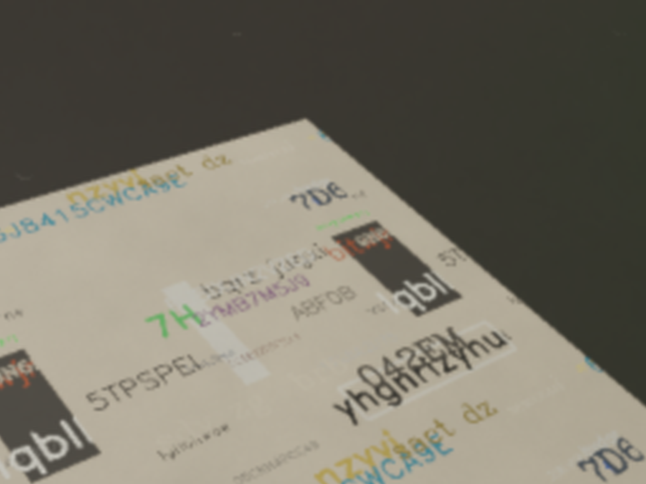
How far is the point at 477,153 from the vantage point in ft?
1.432

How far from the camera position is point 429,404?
0.251m

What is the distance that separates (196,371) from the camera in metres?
0.245

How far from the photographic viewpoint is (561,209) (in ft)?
1.369

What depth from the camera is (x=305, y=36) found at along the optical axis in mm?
483

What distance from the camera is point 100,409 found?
231mm
